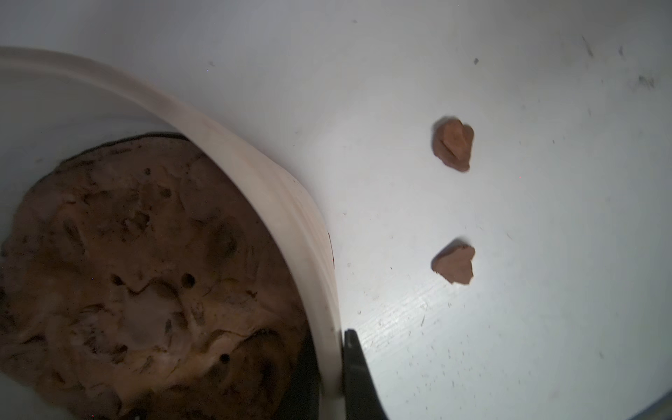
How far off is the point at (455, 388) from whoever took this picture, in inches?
Roughly 9.9 in.
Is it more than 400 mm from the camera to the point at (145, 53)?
No.
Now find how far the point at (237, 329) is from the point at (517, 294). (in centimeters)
Roughly 27.3 cm.
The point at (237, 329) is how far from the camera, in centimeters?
Roughly 12.8 cm.
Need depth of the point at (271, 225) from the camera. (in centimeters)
Roughly 7.2 cm.
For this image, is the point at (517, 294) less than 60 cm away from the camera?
Yes.
